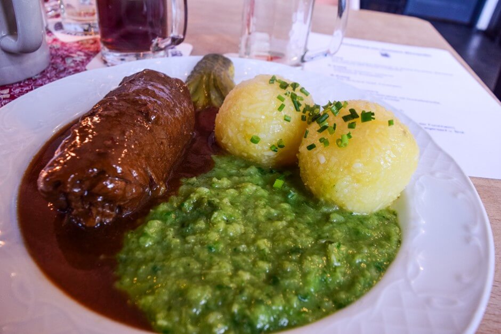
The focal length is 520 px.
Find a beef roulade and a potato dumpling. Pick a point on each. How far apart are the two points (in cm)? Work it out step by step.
Beef roulade: pixel (121, 149), depth ≈ 27.5 cm
Potato dumpling: pixel (358, 159), depth ≈ 29.2 cm
Gap across the image ≈ 13.0 cm
Depth gap = 29.2 − 27.5 = 1.7 cm
Total distance = √(gap across the image² + depth gap²) = √(13.0² + 1.7²) = 13.1 cm
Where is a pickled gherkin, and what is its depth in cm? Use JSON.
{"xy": [210, 81], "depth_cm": 39.9}
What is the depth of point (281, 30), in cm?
47.2
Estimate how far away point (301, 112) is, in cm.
33.3
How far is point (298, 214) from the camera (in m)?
0.30
